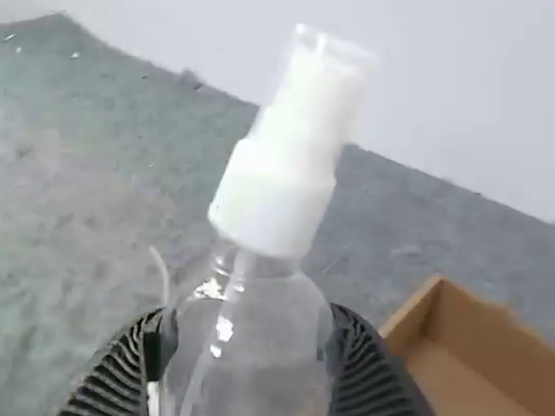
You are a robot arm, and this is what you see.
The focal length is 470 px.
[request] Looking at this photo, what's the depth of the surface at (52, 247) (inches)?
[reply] about 13 in
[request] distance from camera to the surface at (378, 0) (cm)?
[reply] about 40 cm
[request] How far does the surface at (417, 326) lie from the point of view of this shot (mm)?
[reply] about 286 mm
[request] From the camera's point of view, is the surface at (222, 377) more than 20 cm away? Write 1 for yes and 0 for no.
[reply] 0
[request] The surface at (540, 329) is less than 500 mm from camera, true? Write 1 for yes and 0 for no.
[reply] 1
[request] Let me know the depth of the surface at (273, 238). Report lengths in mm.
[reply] about 83 mm
